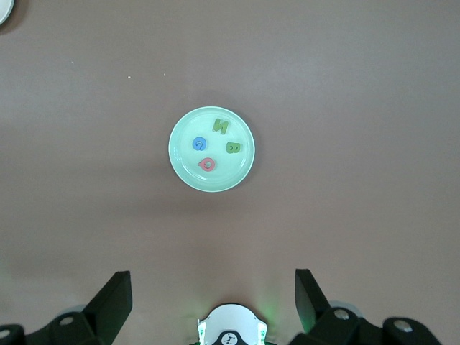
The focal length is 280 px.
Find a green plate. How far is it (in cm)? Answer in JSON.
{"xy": [211, 141], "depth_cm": 65.6}
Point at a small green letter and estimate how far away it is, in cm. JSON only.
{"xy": [219, 126], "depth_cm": 64.8}
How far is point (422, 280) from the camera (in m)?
0.713
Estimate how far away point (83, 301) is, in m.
0.771
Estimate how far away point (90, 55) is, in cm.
63.0
